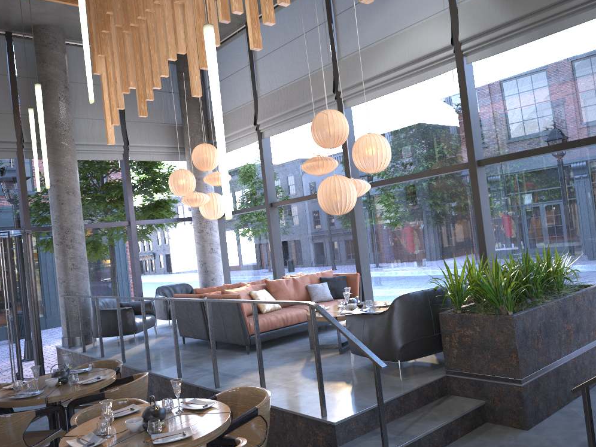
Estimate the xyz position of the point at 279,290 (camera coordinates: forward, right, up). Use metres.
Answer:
(7.53, -0.27, -0.95)

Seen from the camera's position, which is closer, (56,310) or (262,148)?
(262,148)

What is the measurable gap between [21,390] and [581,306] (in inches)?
210

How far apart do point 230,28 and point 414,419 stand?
314 inches

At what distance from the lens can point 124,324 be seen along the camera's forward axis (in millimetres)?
8179

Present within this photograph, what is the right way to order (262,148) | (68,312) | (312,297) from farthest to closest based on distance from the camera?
(262,148)
(68,312)
(312,297)

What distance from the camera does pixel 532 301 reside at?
4.53m

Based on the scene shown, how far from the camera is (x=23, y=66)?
9065 mm

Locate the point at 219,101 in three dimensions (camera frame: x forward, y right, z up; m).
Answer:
(2.76, -0.41, 0.63)

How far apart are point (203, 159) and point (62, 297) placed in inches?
127

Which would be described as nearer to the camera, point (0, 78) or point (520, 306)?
point (520, 306)

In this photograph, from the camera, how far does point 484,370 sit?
14.4ft

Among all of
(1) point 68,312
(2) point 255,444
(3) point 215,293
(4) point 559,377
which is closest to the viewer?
(2) point 255,444

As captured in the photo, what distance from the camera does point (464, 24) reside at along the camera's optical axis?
633 cm

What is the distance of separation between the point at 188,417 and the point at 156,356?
11.9 ft

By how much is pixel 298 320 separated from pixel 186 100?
18.3 feet

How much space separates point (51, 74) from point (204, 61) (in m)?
4.49

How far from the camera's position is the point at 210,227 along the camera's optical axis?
10483mm

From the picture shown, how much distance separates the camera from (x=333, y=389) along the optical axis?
460 cm

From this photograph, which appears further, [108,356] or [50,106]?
[50,106]

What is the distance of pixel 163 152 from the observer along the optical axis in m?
10.6

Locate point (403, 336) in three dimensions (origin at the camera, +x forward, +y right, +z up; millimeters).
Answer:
(4677, 926, -997)

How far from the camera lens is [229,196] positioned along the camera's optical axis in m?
2.75
